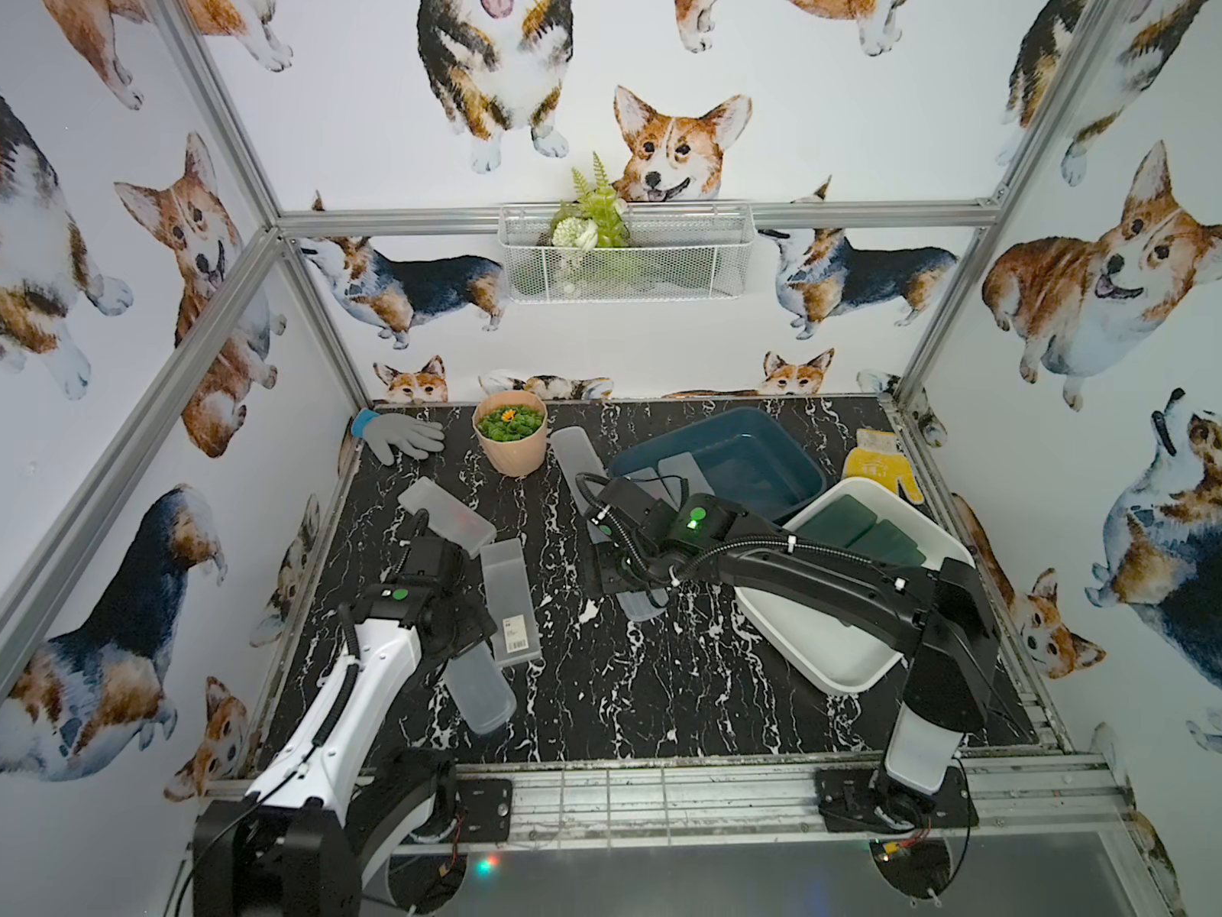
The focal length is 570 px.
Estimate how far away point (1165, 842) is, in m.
0.70
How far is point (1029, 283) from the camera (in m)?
0.92
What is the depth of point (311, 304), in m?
1.04
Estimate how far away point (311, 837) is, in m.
0.39
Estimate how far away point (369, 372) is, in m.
1.21
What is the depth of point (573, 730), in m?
0.82
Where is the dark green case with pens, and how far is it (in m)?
(844, 519), 0.994 m
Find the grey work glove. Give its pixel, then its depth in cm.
(384, 431), 118.9 cm
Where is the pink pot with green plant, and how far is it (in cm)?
(510, 426), 103.2 cm
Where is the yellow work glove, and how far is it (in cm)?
(877, 457), 112.7 cm
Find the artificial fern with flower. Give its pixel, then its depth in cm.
(593, 219), 83.6 cm
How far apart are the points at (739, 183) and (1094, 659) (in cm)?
88.5
